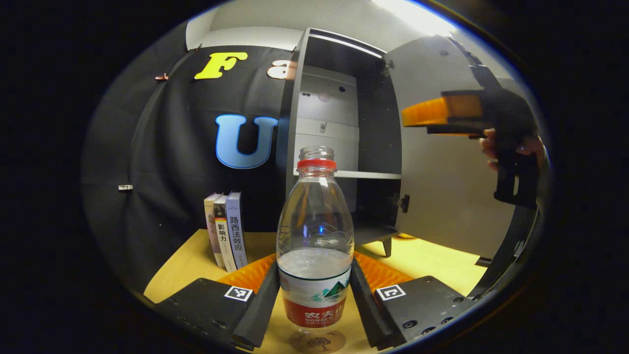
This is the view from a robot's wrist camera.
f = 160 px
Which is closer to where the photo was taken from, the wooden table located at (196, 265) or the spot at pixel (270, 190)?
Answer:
the wooden table located at (196, 265)
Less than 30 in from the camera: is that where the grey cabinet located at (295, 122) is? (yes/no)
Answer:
yes
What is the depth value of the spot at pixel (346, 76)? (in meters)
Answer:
about 0.660 m
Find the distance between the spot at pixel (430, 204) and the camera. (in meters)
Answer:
about 0.334 m
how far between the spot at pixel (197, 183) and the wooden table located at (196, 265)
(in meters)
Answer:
about 0.439 m
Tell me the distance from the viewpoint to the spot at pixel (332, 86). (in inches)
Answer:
about 25.6 in
